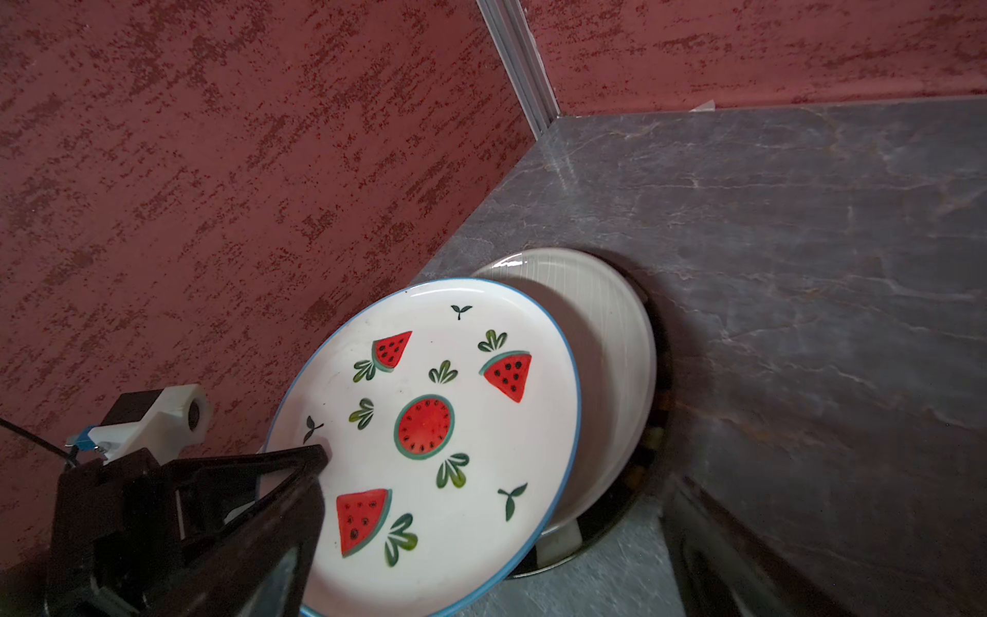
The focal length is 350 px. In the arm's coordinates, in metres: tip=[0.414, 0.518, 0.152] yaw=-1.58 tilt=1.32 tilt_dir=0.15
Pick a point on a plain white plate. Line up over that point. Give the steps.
Plain white plate: at (603, 342)
Spot straight below the gripper: (615, 582)
Offset right in the image ≈ 0.030 m (measured in the arm's xy plane; from this camera angle, the point appears left of the landing spot)
Offset up in the image ≈ 0.107 m
Image right, in the arm's axes = (cos(yaw), sin(yaw)) = (cos(-1.58), sin(-1.58)) = (-0.009, -1.000)
Image up, in the arm's axes = (-sin(yaw), cos(yaw)) = (1.000, -0.009)
Move = offset right * image right + offset up * image up = 0.030 * (-0.009, -1.000) + 0.107 * (1.000, -0.009) = (0.107, -0.031) m
Target = tip + move = (0.414, 0.518) + (0.107, -0.031) = (0.521, 0.487) m
Length of the move = sqrt(0.107^2 + (-0.031)^2) = 0.111 m
Lined up already (within 0.02 m)? 0.111 >= 0.02, so no
